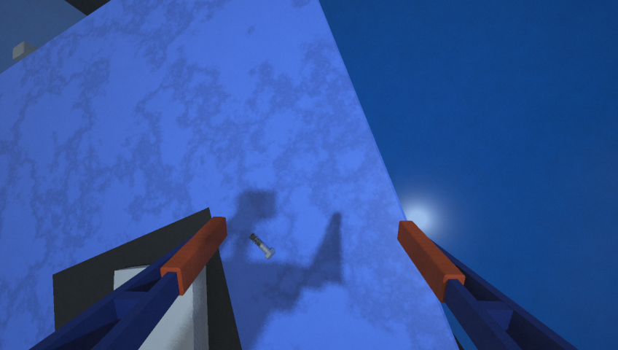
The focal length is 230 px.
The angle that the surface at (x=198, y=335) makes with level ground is 90°.
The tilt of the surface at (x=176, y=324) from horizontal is 0°.
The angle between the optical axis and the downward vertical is 18°.
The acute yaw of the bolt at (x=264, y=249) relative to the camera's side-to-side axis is 38°.
